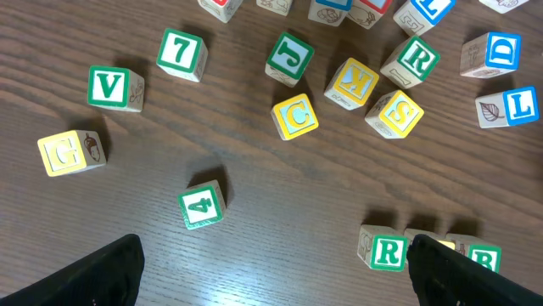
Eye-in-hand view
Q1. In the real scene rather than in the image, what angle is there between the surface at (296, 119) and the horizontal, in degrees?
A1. 1

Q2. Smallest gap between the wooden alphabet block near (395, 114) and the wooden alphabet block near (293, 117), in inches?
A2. 1.9

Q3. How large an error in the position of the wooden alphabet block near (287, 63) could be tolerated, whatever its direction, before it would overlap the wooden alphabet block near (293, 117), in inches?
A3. 0.4

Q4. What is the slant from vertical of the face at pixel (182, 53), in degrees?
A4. 89

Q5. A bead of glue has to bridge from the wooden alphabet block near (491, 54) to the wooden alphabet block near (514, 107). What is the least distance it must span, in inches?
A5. 0.6

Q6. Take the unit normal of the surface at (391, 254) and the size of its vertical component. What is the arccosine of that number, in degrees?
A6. 1

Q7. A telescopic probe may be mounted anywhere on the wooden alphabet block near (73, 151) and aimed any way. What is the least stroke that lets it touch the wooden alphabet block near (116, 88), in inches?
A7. 0.8

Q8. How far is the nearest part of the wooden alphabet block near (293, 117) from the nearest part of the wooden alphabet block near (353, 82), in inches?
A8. 0.8

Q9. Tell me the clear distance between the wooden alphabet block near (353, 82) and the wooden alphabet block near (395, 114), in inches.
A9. 0.5

